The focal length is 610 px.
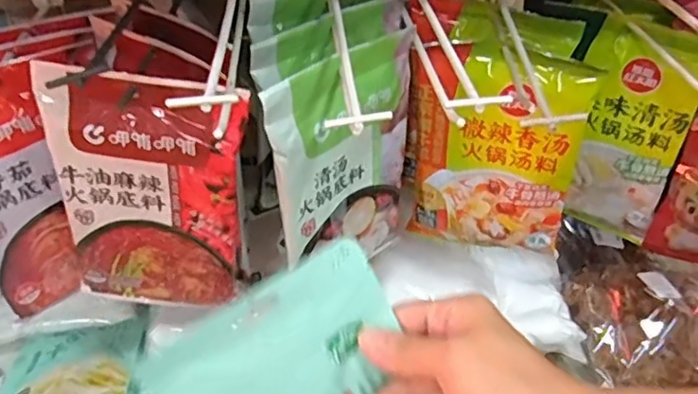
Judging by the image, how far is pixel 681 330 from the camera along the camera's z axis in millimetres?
638

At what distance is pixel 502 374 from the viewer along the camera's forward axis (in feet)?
0.993

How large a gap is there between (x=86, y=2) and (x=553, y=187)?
45.6 centimetres

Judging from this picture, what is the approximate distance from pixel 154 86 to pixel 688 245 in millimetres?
509

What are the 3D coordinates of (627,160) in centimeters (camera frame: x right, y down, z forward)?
(26.8, -3.5, 58.9)

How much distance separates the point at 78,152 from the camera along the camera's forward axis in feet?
1.525

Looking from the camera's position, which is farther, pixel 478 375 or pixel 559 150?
pixel 559 150

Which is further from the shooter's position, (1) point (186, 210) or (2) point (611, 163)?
(2) point (611, 163)

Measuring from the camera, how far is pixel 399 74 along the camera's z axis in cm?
50.9

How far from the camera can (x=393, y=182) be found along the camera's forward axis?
1.867 feet

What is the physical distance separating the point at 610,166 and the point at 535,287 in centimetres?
16.9

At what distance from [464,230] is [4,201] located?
41.4 centimetres

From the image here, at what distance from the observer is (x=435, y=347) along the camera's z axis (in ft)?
1.069

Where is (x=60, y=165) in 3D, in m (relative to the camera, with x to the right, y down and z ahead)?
(-0.225, -0.025, 0.476)

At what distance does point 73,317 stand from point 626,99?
0.634 metres

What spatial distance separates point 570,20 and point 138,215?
404mm

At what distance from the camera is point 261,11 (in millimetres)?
529

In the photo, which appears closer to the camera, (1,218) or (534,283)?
(1,218)

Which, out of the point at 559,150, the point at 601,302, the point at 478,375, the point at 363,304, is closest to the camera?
the point at 478,375

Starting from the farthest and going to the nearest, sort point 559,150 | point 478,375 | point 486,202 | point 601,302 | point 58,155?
1. point 601,302
2. point 486,202
3. point 559,150
4. point 58,155
5. point 478,375

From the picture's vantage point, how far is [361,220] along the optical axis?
556 mm

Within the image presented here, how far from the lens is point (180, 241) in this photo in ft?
1.700

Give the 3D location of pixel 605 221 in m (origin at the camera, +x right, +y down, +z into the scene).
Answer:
(0.272, 0.026, 0.647)
